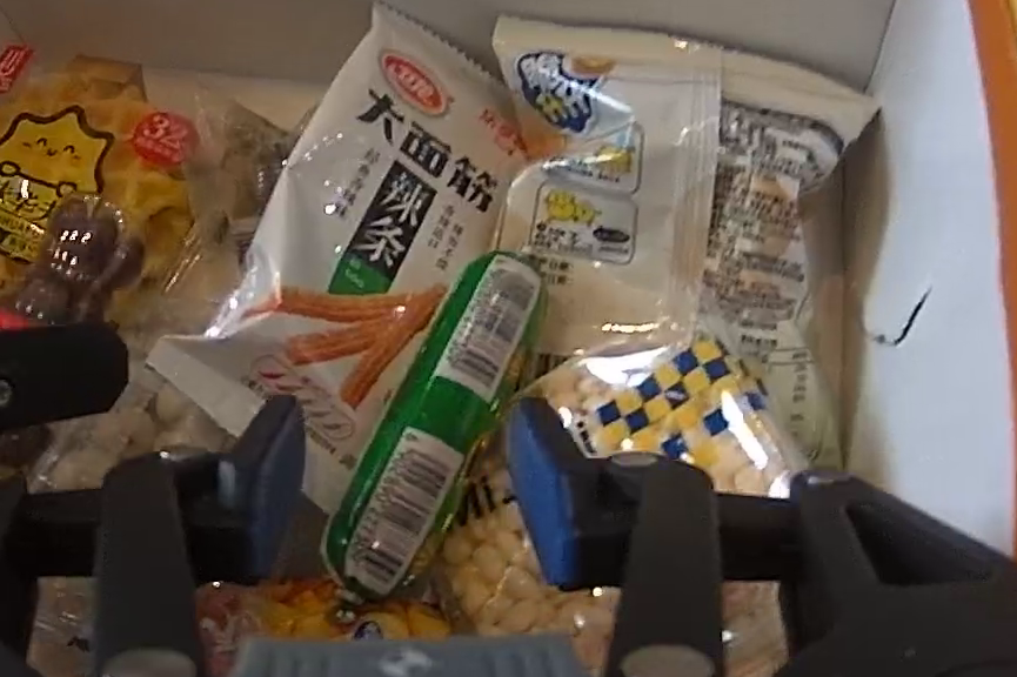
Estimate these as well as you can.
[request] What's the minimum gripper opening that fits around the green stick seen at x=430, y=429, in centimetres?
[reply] It's about 2.0 cm across.
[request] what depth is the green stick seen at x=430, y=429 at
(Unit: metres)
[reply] Close to 0.173 m.
